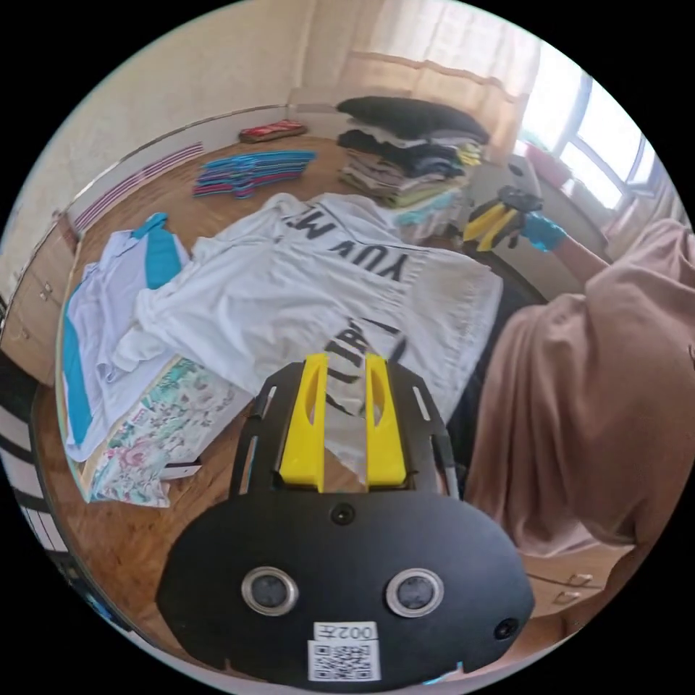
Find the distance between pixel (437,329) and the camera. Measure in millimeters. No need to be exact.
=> I'd estimate 256 mm.
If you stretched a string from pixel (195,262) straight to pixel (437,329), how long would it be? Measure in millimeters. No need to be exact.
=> They're about 490 mm apart.
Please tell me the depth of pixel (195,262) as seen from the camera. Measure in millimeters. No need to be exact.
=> 343 mm from the camera.
